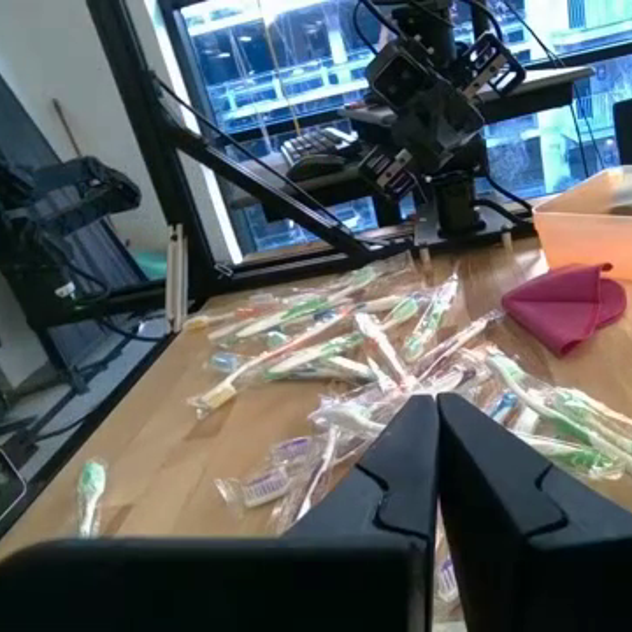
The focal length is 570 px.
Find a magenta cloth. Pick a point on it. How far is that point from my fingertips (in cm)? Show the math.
Where the fingertips would meet: at (444, 412), depth ≈ 10.9 cm
Magenta cloth: at (566, 304), depth ≈ 51.1 cm
Forward = object depth - fingertip depth = 51.1 - 10.9 = 40.2 cm
Right of the fingertips ≈ 14.9 cm
Down from the fingertips ≈ -2.8 cm
Total distance = √(forward² + right² + down²) = √(40.2² + 14.9² + (-2.8)²) = 43.0 cm
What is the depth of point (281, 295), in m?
0.710
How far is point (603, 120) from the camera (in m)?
3.634
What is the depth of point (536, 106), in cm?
120.1
